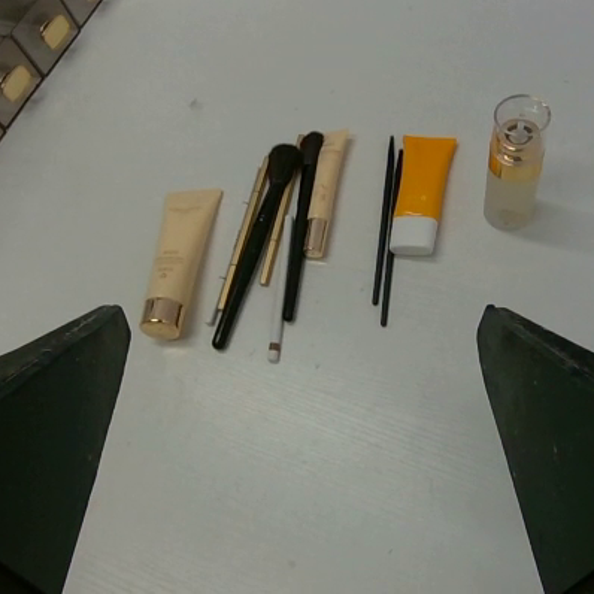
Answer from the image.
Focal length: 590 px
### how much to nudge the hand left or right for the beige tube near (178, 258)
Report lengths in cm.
9.9 left

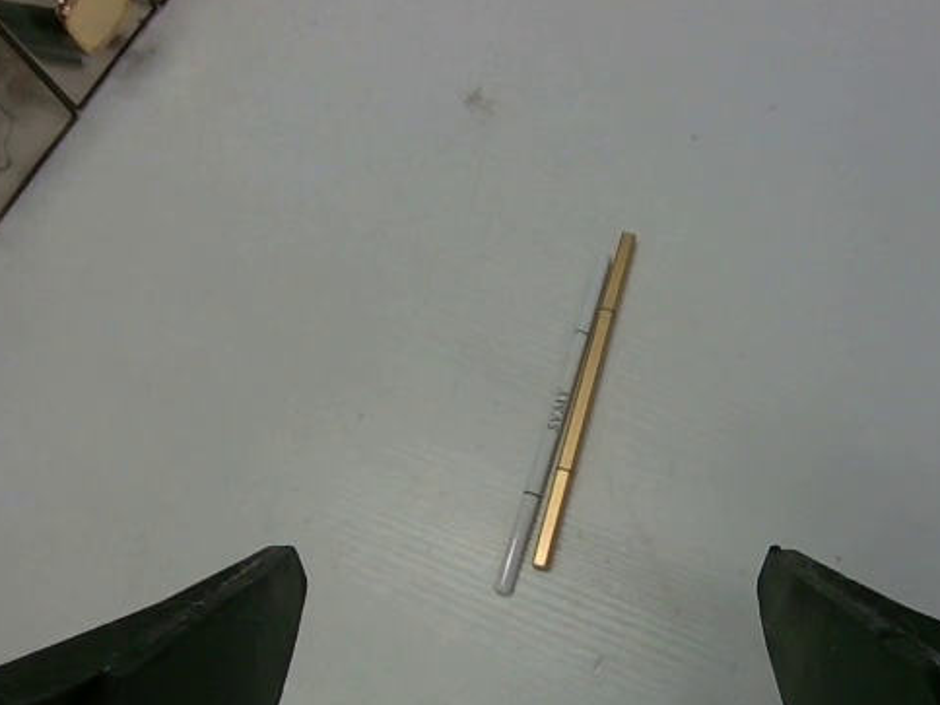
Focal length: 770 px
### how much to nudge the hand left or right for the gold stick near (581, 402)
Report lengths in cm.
2.2 right

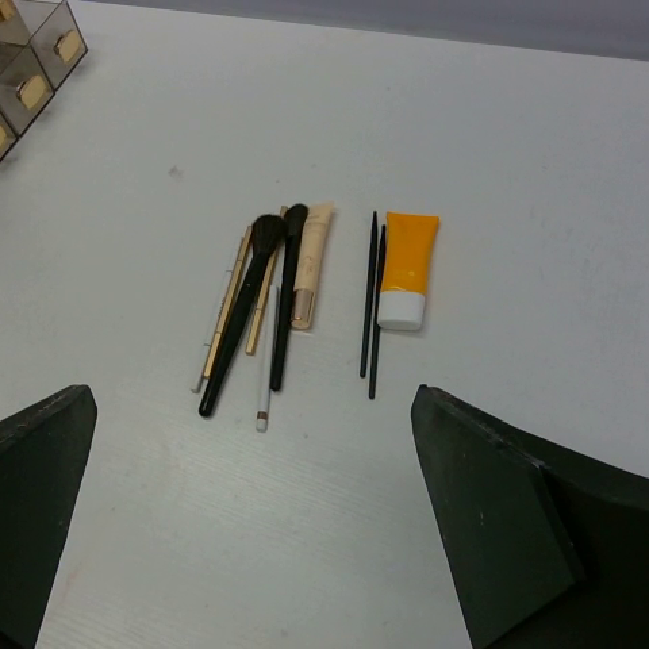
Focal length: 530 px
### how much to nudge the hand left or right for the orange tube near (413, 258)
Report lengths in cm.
13.2 right

